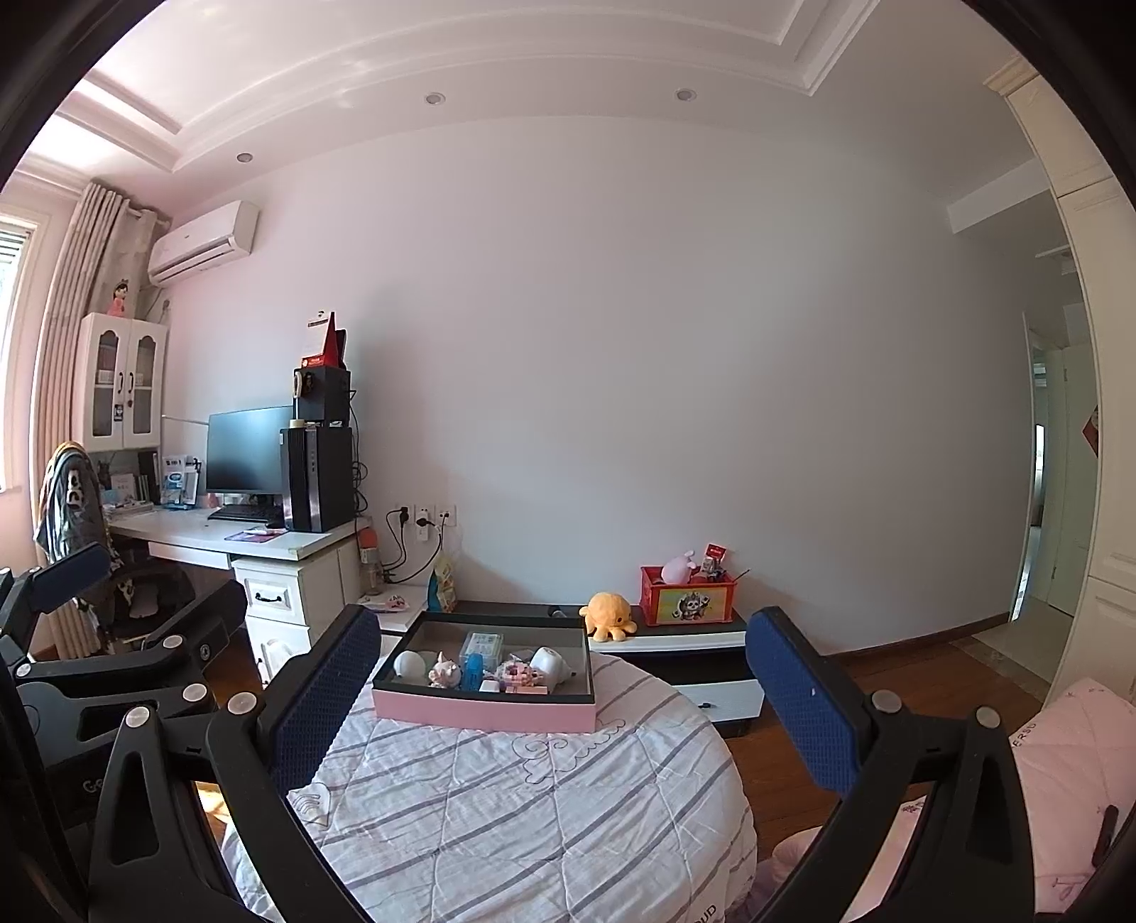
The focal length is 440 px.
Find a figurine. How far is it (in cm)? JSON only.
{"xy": [609, 613], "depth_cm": 140.0}
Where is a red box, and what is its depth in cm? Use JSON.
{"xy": [700, 601], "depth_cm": 147.6}
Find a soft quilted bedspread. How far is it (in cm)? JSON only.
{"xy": [621, 821], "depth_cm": 32.4}
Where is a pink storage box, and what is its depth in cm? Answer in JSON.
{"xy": [569, 709], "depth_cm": 47.5}
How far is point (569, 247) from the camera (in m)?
1.585
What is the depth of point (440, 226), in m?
1.580
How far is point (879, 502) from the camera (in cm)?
164.6
